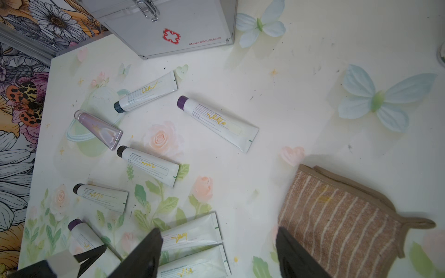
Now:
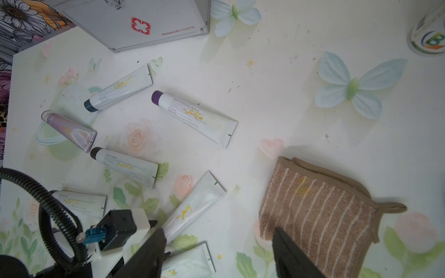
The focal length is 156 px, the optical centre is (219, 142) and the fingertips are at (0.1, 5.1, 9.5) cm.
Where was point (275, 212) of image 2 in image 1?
[295, 219]
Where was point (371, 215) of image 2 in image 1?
[396, 229]
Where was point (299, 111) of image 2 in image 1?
[320, 121]
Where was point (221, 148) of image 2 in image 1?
[241, 153]
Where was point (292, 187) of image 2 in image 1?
[313, 195]
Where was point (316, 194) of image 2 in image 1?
[337, 203]
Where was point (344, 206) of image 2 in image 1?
[368, 218]
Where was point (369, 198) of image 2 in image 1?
[394, 212]
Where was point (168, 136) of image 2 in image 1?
[190, 138]
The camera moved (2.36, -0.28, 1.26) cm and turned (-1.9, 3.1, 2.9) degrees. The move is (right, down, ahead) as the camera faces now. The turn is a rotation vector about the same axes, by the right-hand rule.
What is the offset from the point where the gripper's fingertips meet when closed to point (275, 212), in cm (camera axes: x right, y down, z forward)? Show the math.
Same point in image 1: (295, 219)
Lens distortion: small
Without the rotation = (295, 219) rotated by (1.9, -3.1, -2.9) degrees = (287, 207)
Shift in x = 287 − 275 = 12 px
Pixels from centre = 287 − 219 = 68 px
Depth = (focal length × move right − pixels from centre × move ahead) / shift = (156 × 2.36 − 68 × 1.26) / 12 = (368.16 − 85.68) / 12 = 282.48 / 12 = 23.5 cm
Right of the camera ≈ 8.5 cm
Down from the camera ≈ 9.8 cm
From the fingertips = (right, down, depth) − fingertips = (8.5, 9.8, 23.5) − (0.1, 5.1, 9.5) = (8.4, 4.7, 14.0) cm
Between the fingers? no
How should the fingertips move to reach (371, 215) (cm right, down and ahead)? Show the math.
Same point in image 1: (396, 229)
Lens distortion: small
Without the rotation = (396, 229) rotated by (1.9, -3.1, -2.9) degrees = (379, 210)
Shift in x = 379 − 371 = 8 px, too small to triangulate
Depth by eye ≈ 20.6 cm
Right of the camera ≈ 20.2 cm
Down from the camera ≈ 8.9 cm
From the fingertips = (right, down, depth) − fingertips = (20.2, 8.9, 20.6) − (0.1, 5.1, 9.5) = (20.1, 3.8, 11.1) cm
Between the fingers? no
